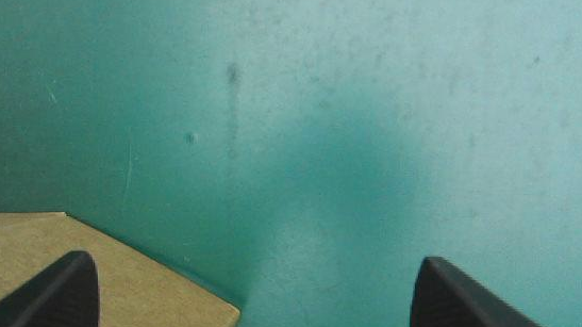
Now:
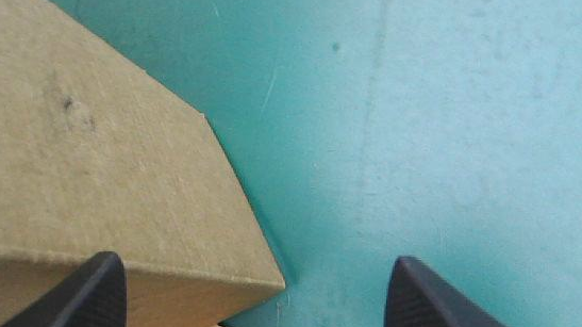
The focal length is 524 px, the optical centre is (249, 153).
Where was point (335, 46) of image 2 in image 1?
[190, 136]
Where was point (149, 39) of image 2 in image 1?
out of view
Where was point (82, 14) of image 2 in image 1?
out of view
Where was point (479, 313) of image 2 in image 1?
on the gripper
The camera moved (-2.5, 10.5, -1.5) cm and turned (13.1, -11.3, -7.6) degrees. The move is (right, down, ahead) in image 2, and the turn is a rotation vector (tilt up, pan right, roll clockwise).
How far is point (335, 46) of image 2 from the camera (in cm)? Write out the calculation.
In image 1: (190, 136)
Lens distortion: small
Corrected for the turn = (190, 136) rotated by (-13.1, 11.3, 7.6) degrees = (288, 256)
Shift in y = 256 - 46 = 210 px
Pixels from centre = 256 - 153 = 103 px
Depth = (focal length · move down - pixels from centre · move ahead) / shift = (524 · 10.5 - 103 · (-1.5)) / 210 = (5502 - (-154.5)) / 210 = 5656.5 / 210 = 26.9 cm
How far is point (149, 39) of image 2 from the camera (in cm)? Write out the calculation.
In image 1: out of view, so can't triangulate
Estimated depth ≈ 31.1 cm
